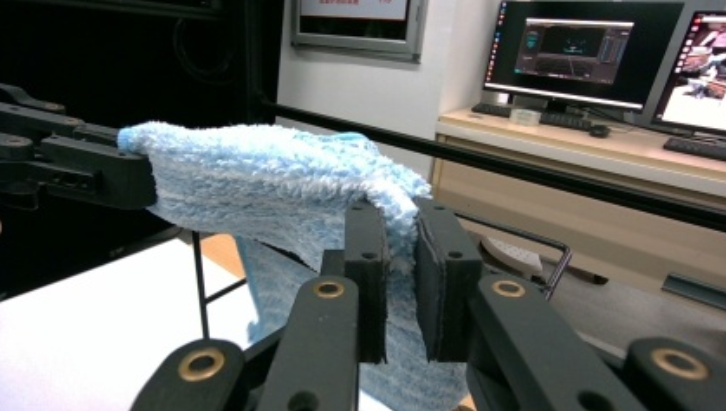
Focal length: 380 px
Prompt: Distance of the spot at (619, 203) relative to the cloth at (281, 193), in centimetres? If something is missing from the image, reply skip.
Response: A straight line from the cloth at (281, 193) to the spot at (619, 203) would be 95.1 cm long.

